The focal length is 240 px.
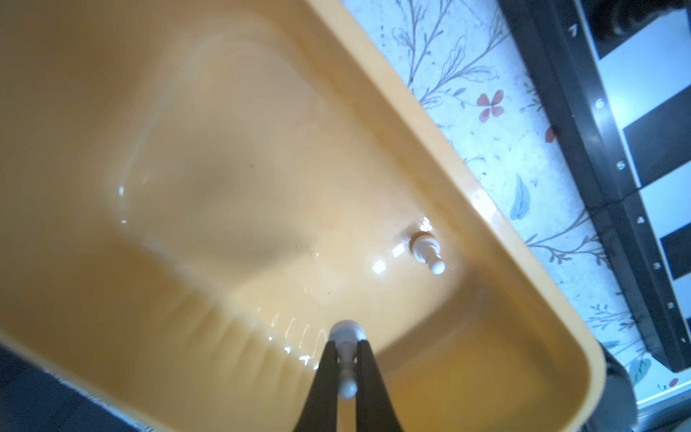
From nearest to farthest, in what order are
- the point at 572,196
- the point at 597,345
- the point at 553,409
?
the point at 597,345 < the point at 553,409 < the point at 572,196

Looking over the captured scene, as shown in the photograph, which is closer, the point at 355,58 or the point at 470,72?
the point at 355,58

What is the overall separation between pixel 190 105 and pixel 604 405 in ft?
0.78

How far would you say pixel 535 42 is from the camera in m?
0.10

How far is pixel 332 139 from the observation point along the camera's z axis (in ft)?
0.41

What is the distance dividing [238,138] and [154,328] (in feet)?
0.35

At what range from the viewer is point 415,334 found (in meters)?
0.17

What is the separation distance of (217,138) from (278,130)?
32 millimetres

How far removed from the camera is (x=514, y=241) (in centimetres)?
7.4

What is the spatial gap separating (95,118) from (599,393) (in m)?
0.24

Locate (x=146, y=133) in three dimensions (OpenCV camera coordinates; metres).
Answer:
(-0.103, -0.040, 0.125)

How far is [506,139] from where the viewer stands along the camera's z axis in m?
0.13

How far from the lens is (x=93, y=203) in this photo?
0.13 meters

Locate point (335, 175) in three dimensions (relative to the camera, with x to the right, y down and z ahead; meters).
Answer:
(-0.006, -0.020, 0.132)

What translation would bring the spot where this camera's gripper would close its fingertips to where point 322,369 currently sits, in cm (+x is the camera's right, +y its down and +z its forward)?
(-0.7, -0.5, -1.6)

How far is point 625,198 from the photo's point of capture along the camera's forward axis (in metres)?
0.12

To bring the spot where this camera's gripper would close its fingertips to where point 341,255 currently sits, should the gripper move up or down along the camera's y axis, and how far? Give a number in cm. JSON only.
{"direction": "up", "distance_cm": 2.8}

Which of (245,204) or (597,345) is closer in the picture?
(597,345)

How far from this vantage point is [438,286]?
0.508 ft

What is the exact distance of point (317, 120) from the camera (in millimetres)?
122

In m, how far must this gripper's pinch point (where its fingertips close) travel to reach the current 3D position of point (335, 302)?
0.07

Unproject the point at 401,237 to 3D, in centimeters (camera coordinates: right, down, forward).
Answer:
(3.3, 1.2, 14.3)

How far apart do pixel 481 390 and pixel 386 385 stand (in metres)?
0.07

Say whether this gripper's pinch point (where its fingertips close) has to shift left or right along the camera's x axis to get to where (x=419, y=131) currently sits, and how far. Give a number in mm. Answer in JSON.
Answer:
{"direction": "right", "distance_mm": 20}

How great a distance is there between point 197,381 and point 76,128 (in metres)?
0.13

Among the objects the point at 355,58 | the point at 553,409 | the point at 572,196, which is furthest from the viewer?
the point at 572,196

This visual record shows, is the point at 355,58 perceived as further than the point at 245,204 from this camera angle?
No
